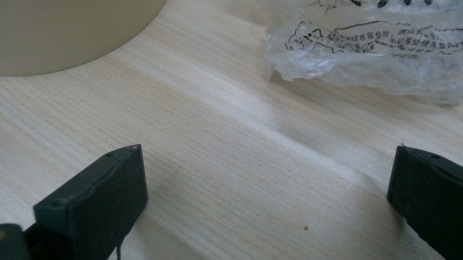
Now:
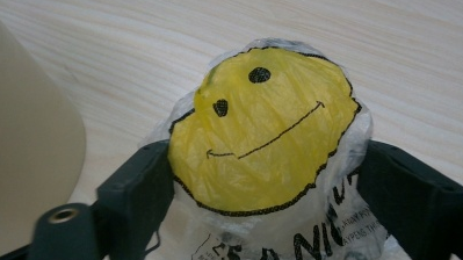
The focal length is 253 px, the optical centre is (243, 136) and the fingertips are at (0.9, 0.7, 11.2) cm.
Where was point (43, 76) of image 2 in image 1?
out of view
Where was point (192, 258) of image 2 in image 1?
[289, 39]
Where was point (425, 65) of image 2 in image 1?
out of view
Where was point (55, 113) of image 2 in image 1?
out of view
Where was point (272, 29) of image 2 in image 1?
out of view
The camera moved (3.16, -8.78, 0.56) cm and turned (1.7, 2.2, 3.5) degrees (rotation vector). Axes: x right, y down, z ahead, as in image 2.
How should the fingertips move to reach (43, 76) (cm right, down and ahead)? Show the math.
Match in image 1: out of view, so can't triangulate
Estimated depth ~ 13.1 cm
Right of the camera ~ -10.5 cm
Down from the camera ~ -3.2 cm
Offset = (right, down, depth) - fingertips = (-10.5, -3.2, 13.1) - (0.9, 0.7, 11.2) = (-11.4, -3.9, 1.9) cm
Is that point where the fingertips would close? no
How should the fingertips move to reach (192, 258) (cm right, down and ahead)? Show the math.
Match in image 1: (289, 39)
Lens distortion: small
Without the rotation = (289, 39) rotated by (-1.7, -2.2, -3.5) degrees = (273, 46)
Parallax in y = 46 - 258 = -212 px
Pixels from centre = 46 - 136 = -90 px
Depth = (focal length * move down - pixels from centre * move ahead) / parallax = (253 * (-8.78) - (-90) * 0.56) / (-212) = (-2221.34 - (-50.4)) / (-212) = -2170.94 / (-212) = 10.2 cm
Right of the camera = (x - centre x) * depth / focal length = (192 - 243) * 10.2 / 253 = -2.1 cm
Down from the camera = (y - centre y) * depth / focal length = (258 - 136) * 10.2 / 253 = 4.9 cm
Offset = (right, down, depth) - fingertips = (-2.1, 4.9, 10.2) - (0.9, 0.7, 11.2) = (-3.0, 4.2, -1.0) cm
Is that point where the fingertips would close? no
